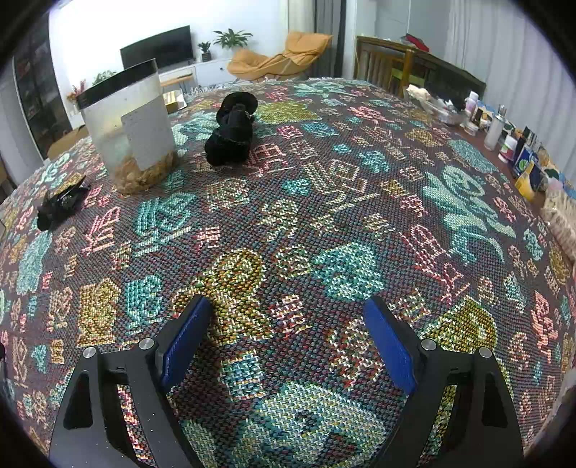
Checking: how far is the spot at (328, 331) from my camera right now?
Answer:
approximately 0.106 m
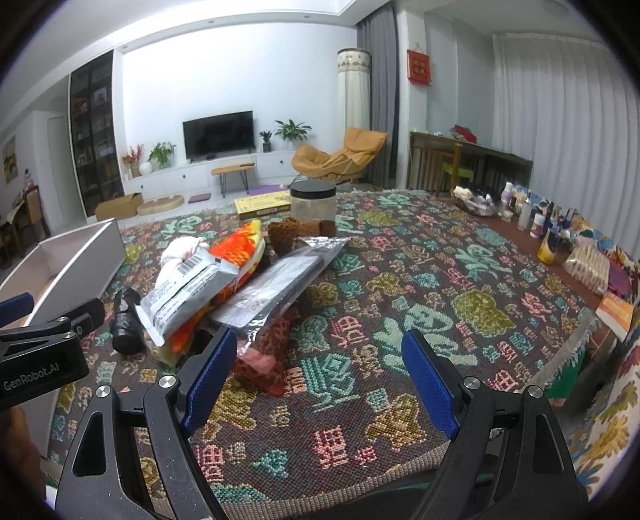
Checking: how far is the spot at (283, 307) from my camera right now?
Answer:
approximately 0.255 m
